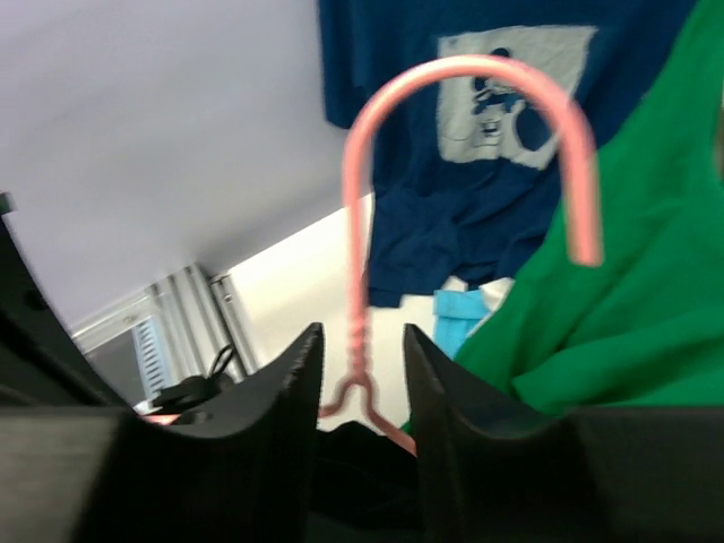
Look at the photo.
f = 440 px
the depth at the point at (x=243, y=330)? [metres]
0.648
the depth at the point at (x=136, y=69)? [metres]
0.483
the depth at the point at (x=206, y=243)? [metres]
0.714
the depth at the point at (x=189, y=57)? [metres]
0.500
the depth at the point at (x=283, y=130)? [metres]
0.628
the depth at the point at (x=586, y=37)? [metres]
0.504
